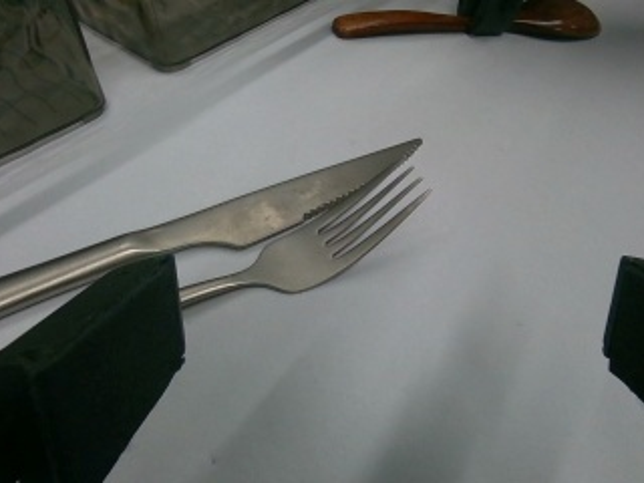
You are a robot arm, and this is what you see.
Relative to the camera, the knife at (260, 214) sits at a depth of 169 mm.
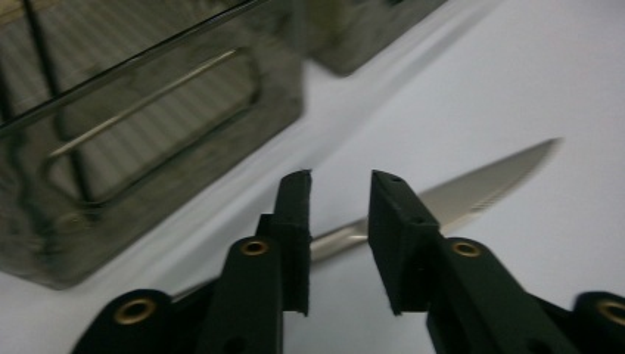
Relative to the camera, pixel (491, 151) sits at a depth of 174 mm.
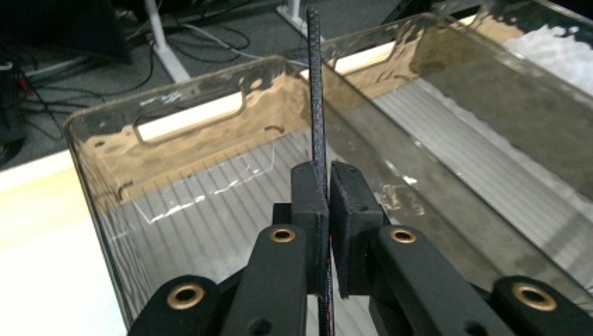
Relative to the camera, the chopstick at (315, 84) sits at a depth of 142 mm.
